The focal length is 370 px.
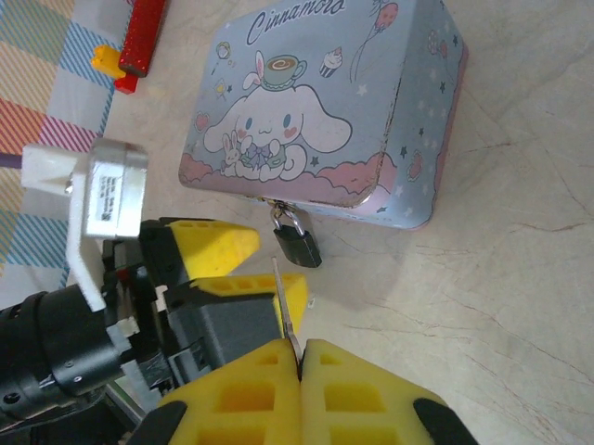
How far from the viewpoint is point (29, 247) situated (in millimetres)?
622

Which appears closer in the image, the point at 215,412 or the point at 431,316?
the point at 215,412

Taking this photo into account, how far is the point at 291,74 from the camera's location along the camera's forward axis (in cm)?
21.2

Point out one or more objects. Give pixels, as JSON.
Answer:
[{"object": "key", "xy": [286, 311]}]

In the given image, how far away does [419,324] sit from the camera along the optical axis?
21.1 cm

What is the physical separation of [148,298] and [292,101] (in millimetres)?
134

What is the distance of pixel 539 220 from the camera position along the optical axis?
0.597 ft

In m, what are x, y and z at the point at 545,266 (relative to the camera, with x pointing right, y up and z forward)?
(0.124, -0.021, 0.177)

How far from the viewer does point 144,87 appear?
54.5 centimetres

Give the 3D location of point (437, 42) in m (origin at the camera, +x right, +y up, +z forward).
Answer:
(0.074, 0.093, 0.184)

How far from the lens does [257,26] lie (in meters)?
0.24

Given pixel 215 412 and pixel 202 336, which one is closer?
pixel 215 412

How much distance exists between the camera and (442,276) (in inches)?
8.19

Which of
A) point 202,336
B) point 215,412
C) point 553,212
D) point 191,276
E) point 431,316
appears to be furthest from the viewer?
point 191,276

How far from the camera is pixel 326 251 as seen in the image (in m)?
0.27

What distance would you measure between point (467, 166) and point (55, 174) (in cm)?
21.9

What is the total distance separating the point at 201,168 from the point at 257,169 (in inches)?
2.31

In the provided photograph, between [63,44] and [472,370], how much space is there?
0.77 m
